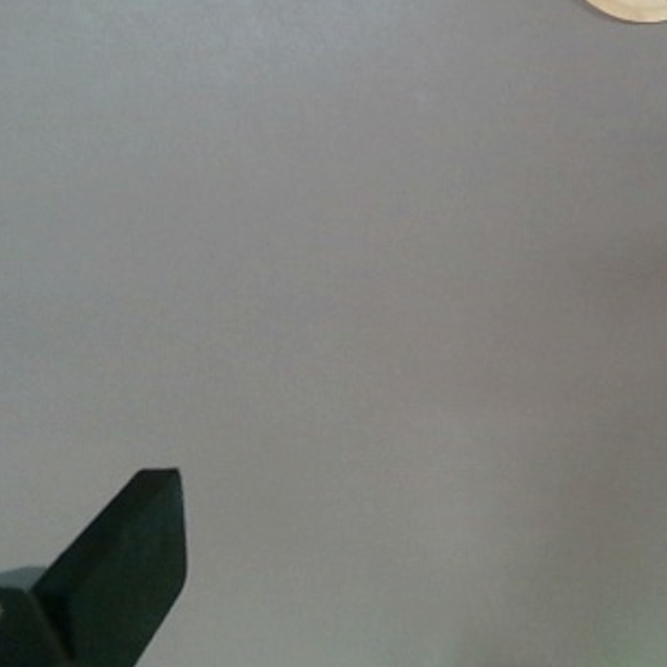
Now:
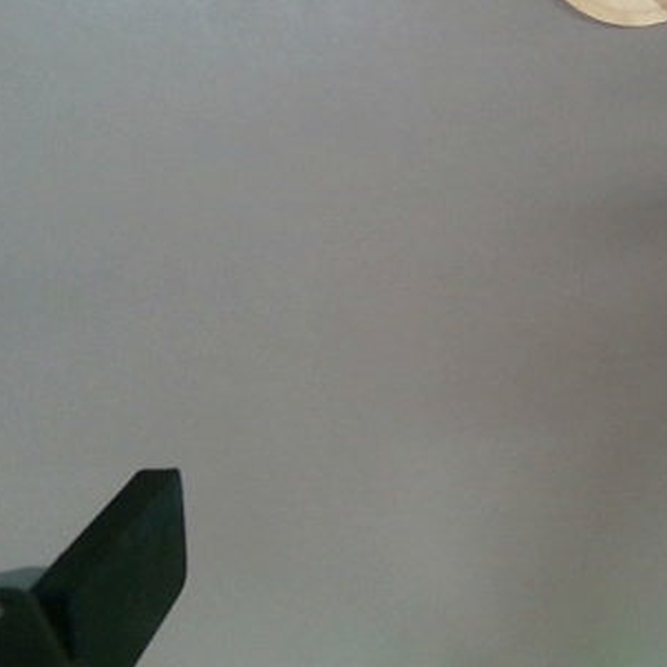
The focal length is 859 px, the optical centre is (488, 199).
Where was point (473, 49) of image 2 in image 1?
[497, 42]
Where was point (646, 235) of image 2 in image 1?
[655, 219]
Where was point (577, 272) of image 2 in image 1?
[591, 254]
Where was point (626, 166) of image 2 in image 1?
[637, 154]
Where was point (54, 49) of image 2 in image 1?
[112, 37]
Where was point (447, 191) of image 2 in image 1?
[470, 174]
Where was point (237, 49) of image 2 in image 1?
[280, 39]
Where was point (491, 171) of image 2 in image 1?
[511, 156]
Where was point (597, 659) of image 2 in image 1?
[605, 635]
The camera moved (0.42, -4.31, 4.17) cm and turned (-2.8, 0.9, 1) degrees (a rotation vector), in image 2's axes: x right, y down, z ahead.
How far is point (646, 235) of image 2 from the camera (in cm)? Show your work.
Same point in image 1: (655, 219)
Lens distortion: small
Corrected for the turn = (655, 219) rotated by (2.8, -0.9, -1) degrees = (641, 174)
Parallax in y = 174 - 235 = -61 px
Pixels from centre = 174 - 199 = -25 px
Depth = (focal length * move down - pixels from centre * move ahead) / parallax = (859 * (-4.31) - (-25) * 4.17) / (-61) = (-3702.29 - (-104.25)) / (-61) = -3598.04 / (-61) = 59.0 cm
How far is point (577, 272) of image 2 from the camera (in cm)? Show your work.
Same point in image 1: (591, 254)
Lens distortion: small
Corrected for the turn = (591, 254) rotated by (2.8, -0.9, -1) degrees = (578, 210)
Parallax in y = 210 - 272 = -62 px
Pixels from centre = 210 - 199 = 11 px
Depth = (focal length * move down - pixels from centre * move ahead) / parallax = (859 * (-4.31) - 11 * 4.17) / (-62) = (-3702.29 - 45.87) / (-62) = -3748.16 / (-62) = 60.5 cm
